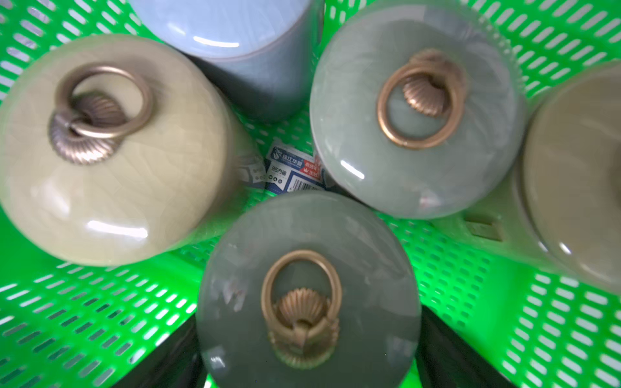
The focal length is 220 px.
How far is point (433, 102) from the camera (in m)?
0.07
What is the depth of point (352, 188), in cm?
7.7
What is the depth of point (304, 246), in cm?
6.8
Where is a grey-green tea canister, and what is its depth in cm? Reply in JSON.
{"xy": [419, 101], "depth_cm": 6.7}
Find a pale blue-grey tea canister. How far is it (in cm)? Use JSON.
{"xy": [251, 42], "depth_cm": 8.0}
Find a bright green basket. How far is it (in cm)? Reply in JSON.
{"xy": [85, 321], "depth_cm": 10.5}
